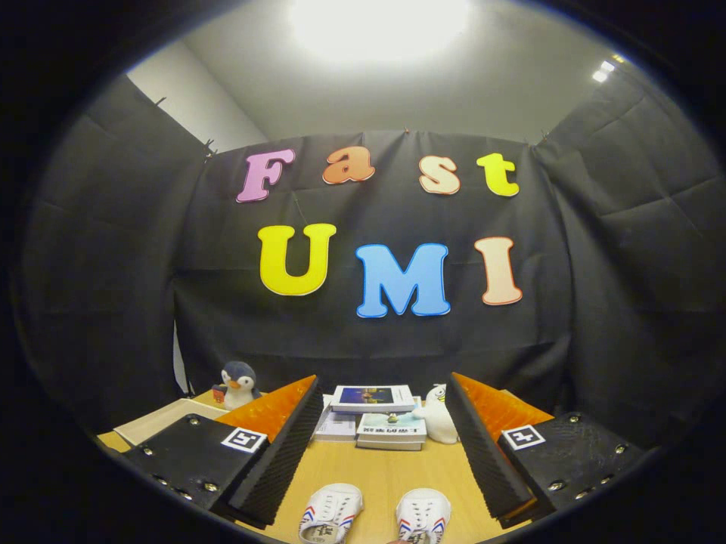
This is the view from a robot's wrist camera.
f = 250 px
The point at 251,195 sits 1.104 meters from the camera.
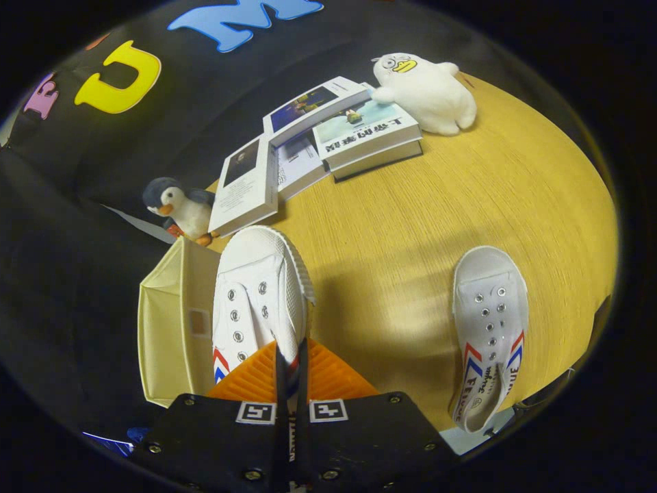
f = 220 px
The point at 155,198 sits 0.384 meters from the camera.
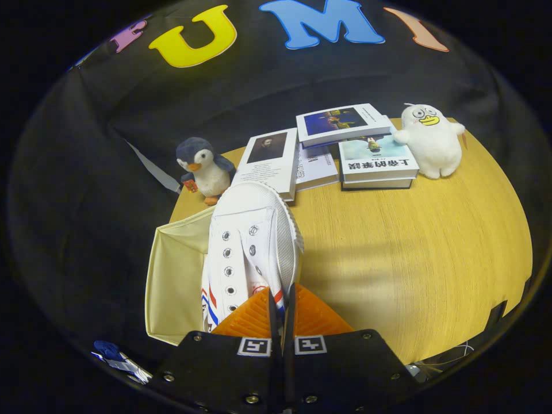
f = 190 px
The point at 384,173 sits 0.343 meters from the camera.
